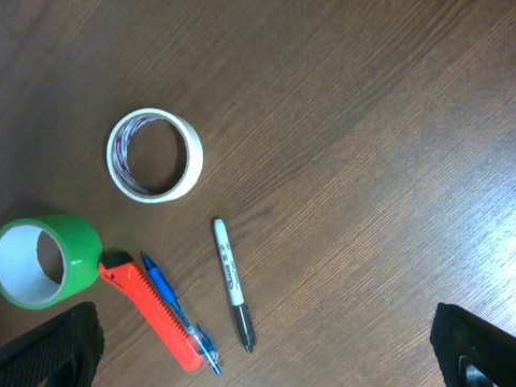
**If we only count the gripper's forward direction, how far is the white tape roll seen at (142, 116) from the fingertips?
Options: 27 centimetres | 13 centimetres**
27 centimetres

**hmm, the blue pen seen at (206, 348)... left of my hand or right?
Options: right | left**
left

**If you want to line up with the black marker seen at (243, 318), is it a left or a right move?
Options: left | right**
left

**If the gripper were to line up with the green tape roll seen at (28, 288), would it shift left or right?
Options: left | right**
left

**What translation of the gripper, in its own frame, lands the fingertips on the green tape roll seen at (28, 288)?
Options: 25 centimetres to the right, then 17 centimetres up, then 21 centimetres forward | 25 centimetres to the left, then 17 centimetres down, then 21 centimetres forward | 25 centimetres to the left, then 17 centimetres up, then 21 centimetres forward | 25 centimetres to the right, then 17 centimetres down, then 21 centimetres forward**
25 centimetres to the left, then 17 centimetres down, then 21 centimetres forward

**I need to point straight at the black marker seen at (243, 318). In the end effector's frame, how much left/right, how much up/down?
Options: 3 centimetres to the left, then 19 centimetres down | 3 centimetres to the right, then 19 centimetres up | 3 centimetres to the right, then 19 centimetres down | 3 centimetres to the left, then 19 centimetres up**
3 centimetres to the left, then 19 centimetres down

